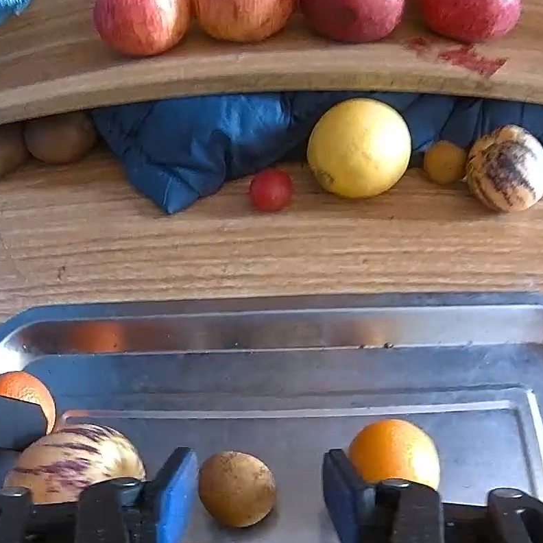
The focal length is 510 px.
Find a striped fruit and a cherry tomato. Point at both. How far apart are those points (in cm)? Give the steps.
Striped fruit: at (76, 466), depth: about 15.2 cm
Cherry tomato: at (271, 190), depth: about 27.2 cm
Gap across the image: about 13.7 cm
Depth gap = 27.2 - 15.2 = 12.0 cm
Total distance = sqrt(gap across the image^2 + depth gap^2) = sqrt(13.7^2 + 12.0^2) = 18.2 cm
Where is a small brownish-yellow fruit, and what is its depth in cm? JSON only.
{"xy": [237, 488], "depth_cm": 16.8}
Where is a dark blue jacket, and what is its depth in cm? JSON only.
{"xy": [186, 147], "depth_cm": 28.3}
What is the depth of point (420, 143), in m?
0.288
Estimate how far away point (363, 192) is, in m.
0.265
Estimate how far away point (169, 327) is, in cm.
22.6
